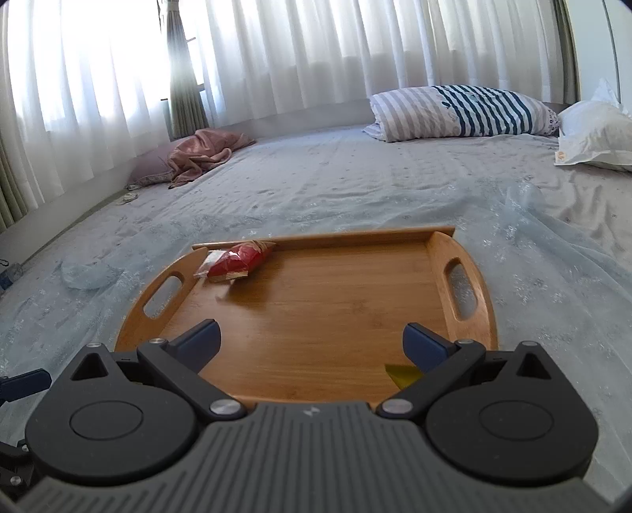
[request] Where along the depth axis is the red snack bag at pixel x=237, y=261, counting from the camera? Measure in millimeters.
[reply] Around 332 mm.
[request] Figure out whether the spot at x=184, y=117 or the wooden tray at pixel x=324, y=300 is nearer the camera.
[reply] The wooden tray at pixel x=324, y=300.
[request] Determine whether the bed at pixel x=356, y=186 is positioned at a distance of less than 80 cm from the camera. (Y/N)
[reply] Y.
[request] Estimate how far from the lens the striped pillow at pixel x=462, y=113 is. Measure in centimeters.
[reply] Around 96.8 cm.
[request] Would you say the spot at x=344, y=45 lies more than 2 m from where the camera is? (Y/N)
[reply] N.
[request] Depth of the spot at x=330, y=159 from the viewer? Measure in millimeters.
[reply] Around 879 mm.
